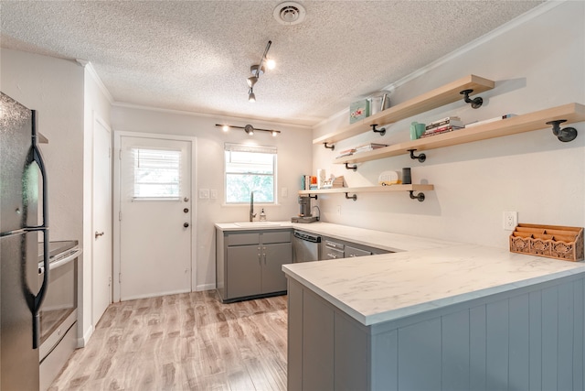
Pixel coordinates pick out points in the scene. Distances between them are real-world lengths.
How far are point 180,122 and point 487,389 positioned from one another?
3.75 metres

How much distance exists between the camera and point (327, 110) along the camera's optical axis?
354 cm

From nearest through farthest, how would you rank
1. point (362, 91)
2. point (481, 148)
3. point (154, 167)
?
point (481, 148) < point (362, 91) < point (154, 167)

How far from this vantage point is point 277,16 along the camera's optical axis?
1.69 m

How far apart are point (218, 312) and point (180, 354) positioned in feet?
2.62

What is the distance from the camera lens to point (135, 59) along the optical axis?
2260 millimetres

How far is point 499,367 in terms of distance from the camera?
1103 millimetres

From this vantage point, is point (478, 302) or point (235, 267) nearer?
point (478, 302)

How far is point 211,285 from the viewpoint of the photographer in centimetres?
372

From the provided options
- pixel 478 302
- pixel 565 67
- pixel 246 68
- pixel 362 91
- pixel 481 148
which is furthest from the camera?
pixel 362 91

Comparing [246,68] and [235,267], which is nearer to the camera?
[246,68]

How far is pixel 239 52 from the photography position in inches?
83.9

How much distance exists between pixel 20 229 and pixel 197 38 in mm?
1547

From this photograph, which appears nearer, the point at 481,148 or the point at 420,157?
the point at 481,148

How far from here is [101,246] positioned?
282cm

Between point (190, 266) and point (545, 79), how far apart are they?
12.4 feet

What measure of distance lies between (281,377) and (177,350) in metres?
0.91

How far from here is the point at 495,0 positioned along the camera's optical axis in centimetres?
157

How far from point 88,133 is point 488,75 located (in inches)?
124

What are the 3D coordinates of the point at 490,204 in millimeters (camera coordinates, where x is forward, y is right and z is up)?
(1919, 1358, -63)

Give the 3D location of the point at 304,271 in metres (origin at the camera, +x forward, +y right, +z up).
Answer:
(1.29, 0.06, -0.35)

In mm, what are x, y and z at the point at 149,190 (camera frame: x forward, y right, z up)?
(3432, -1756, 56)

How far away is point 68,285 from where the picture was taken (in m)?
2.01
